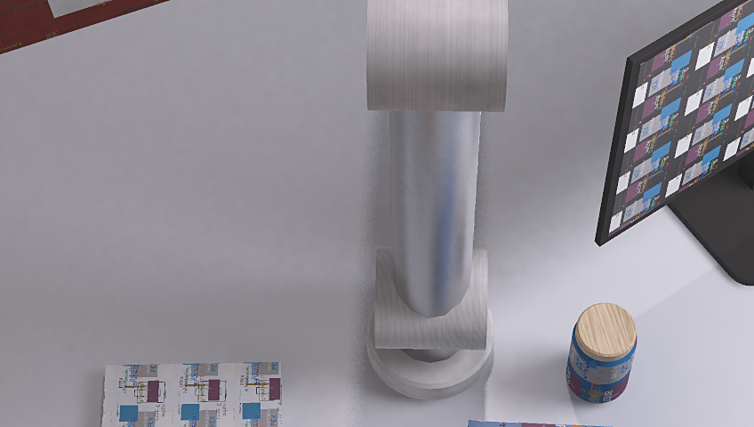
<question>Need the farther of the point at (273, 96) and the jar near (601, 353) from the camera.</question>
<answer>I'd go with the point at (273, 96).</answer>
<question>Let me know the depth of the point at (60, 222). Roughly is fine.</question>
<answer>Somewhere near 7 ft.</answer>
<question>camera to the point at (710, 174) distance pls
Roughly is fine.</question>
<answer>Maybe 6 ft.</answer>
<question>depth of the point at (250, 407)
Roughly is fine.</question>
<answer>6 ft or so.</answer>
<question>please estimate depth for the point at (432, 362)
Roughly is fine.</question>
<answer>Roughly 6 ft from the viewpoint.</answer>
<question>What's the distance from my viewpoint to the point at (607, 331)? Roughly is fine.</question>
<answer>Roughly 6 ft.</answer>
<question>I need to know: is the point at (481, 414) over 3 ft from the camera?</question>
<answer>Yes</answer>
